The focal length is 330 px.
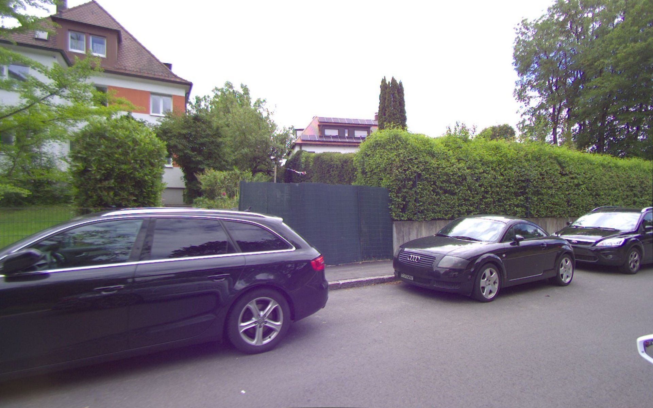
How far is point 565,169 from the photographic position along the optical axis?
1274 cm

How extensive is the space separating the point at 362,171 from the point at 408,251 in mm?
4617

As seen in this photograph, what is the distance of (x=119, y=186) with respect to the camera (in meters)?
6.47

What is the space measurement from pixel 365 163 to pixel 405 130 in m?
1.53

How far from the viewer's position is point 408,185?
9590 millimetres

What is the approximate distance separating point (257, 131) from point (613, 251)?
1525 centimetres

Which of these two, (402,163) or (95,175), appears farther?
(402,163)

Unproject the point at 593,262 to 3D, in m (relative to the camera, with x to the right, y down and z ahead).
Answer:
(7.06, 1.44, 8.93)

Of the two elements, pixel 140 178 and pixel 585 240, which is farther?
pixel 585 240

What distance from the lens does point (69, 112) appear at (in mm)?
11028

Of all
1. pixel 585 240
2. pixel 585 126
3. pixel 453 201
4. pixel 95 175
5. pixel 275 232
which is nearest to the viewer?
pixel 275 232

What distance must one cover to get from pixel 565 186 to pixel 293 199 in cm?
1106

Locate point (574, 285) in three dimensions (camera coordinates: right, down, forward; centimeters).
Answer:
(460, 143, 628)

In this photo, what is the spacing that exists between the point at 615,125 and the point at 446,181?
20.8 metres

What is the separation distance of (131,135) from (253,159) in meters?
14.8

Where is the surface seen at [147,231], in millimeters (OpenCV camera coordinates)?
(-1699, 228, 3130)

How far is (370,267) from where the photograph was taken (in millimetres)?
7268

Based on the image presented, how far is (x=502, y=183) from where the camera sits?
36.1 ft

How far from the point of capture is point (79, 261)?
3904 mm

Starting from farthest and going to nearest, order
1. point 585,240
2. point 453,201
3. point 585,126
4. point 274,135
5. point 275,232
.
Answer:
1. point 585,126
2. point 274,135
3. point 453,201
4. point 585,240
5. point 275,232

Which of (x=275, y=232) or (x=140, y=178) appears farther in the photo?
(x=140, y=178)

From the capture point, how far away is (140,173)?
263 inches

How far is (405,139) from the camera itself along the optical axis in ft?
30.9
